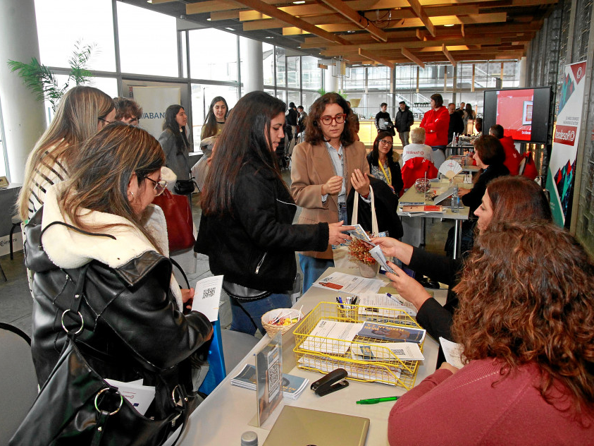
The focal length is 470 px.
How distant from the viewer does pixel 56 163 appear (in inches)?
76.1

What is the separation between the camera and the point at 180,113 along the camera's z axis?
5.98 meters

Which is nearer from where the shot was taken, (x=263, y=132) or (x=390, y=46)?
(x=263, y=132)

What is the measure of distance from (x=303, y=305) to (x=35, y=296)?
1.09m

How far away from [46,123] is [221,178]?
17.5 ft

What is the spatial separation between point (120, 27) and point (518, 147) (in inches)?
340

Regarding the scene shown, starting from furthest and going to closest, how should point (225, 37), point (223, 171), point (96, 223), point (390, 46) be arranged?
point (225, 37) → point (390, 46) → point (223, 171) → point (96, 223)

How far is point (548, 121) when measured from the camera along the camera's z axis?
6.32 metres

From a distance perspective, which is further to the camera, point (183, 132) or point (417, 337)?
point (183, 132)

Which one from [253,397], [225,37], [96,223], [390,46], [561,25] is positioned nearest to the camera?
[96,223]

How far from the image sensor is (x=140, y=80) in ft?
30.0

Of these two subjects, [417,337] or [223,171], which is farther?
[223,171]

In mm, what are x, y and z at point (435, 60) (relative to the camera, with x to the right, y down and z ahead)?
(4341, -5101, 14551)

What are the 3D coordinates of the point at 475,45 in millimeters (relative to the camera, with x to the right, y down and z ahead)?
(4236, -4192, 10936)

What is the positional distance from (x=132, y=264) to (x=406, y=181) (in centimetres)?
536

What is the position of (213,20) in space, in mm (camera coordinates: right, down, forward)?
(-1391, -3396, 7862)

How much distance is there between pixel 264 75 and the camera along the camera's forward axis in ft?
50.2

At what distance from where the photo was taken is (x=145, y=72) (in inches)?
370

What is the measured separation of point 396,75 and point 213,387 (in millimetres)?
21232

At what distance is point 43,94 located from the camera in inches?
237

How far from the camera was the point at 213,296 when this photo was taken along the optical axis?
5.48 ft

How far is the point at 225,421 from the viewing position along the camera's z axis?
1.33 meters

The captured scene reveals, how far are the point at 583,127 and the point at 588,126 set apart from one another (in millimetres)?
113
